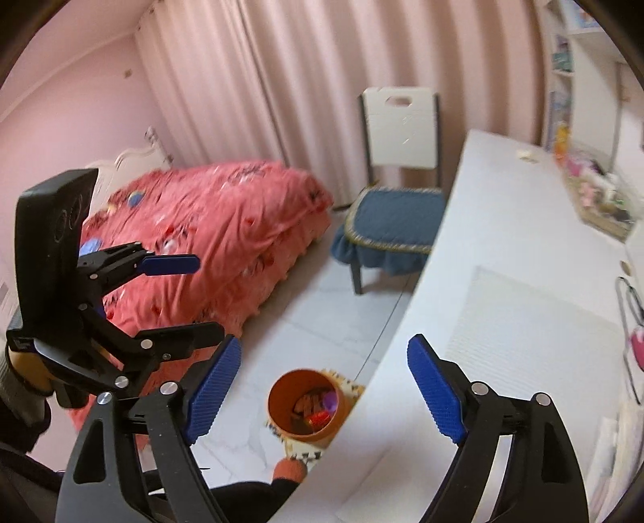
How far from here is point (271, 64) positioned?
1067 mm

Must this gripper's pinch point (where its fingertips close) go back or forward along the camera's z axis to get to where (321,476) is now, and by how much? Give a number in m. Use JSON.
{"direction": "forward", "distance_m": 0.081}

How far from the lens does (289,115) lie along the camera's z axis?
1319mm

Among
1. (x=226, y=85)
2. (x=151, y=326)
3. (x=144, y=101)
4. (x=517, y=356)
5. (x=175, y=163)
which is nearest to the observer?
(x=517, y=356)

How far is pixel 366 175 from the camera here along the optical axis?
1.451m

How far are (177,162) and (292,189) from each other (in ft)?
7.100

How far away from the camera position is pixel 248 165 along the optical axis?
1364 mm

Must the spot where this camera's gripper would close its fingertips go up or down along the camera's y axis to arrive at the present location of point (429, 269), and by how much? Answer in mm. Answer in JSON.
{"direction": "up", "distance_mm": 43}

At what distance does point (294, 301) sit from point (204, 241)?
0.576m

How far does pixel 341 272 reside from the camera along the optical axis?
1375 mm

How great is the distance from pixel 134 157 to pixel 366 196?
2.586m

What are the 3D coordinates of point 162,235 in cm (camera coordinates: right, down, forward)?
(-78.0, -18.6, 103.4)

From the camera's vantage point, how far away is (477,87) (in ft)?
2.267

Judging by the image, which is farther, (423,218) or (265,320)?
(265,320)

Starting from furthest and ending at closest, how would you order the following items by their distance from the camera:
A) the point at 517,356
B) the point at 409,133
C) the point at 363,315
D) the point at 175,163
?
the point at 175,163, the point at 363,315, the point at 409,133, the point at 517,356

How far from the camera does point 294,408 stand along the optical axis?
812 millimetres

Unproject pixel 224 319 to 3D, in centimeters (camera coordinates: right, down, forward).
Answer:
(-43.3, 20.8, 104.8)

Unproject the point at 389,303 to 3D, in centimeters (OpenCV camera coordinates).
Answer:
(33.3, 14.5, 117.5)

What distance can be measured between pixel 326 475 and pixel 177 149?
10.061ft

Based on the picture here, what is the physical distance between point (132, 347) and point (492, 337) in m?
0.377

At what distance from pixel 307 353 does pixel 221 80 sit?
193.1 cm

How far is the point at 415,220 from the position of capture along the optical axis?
0.913 meters

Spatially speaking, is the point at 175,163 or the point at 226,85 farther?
the point at 175,163

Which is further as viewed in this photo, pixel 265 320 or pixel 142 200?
pixel 142 200

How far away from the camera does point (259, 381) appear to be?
103.3 centimetres

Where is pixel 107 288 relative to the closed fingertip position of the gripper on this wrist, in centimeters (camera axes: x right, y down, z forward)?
(-16.3, -2.5, 0.8)

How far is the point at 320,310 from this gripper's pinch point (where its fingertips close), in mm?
1114
